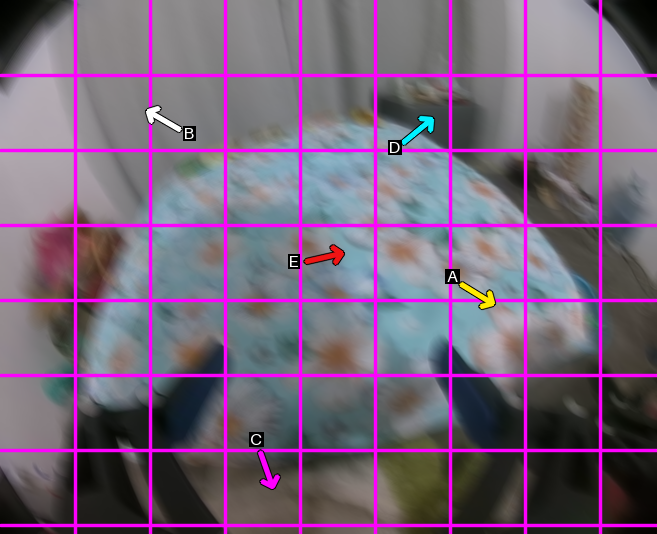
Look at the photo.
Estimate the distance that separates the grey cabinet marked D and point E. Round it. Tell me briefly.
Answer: The distance is about 119cm.
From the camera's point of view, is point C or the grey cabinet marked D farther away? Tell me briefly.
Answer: The grey cabinet marked D.
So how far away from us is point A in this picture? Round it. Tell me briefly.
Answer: 17cm, roughly.
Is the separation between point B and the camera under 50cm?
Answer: no
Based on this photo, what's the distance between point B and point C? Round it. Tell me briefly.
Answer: My estimate is 127cm.
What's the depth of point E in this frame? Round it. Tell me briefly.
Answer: Looks like 23cm.
